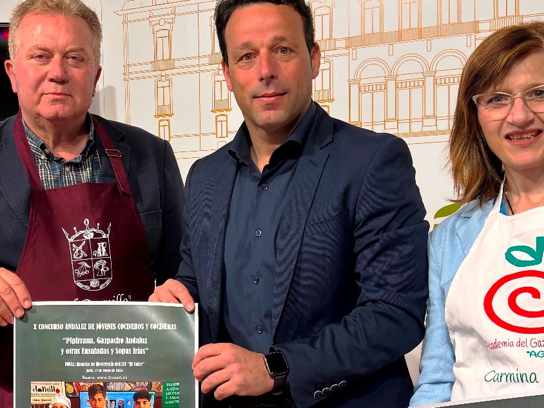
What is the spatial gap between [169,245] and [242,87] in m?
0.54

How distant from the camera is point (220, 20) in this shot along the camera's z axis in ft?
6.27

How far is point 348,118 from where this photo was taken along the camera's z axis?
3.14 m

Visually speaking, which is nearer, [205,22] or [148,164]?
[148,164]

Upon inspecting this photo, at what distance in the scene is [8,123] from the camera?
214cm

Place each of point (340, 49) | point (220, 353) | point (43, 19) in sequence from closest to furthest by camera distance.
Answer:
point (220, 353)
point (43, 19)
point (340, 49)

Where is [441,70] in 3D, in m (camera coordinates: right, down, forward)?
(0.52, -0.41, 2.98)

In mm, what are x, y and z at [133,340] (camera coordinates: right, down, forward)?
(-259, 254, 1691)

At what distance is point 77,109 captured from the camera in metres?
2.06

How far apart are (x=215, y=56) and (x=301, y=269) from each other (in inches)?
69.6

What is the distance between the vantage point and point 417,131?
3040mm

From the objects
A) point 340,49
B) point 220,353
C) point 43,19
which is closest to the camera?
point 220,353

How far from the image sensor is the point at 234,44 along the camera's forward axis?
72.3 inches

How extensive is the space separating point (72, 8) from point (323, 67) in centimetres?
127

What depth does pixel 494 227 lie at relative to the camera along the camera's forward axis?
166cm

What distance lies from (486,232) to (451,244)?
0.07 meters

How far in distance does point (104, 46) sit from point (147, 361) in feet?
7.04

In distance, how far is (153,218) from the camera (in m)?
2.17

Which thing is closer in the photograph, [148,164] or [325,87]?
[148,164]

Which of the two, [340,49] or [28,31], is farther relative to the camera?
[340,49]

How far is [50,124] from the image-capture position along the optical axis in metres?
2.08

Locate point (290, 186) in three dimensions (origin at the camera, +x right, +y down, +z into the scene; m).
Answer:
(0.03, -0.03, 1.81)

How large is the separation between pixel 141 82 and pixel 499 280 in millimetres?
2187
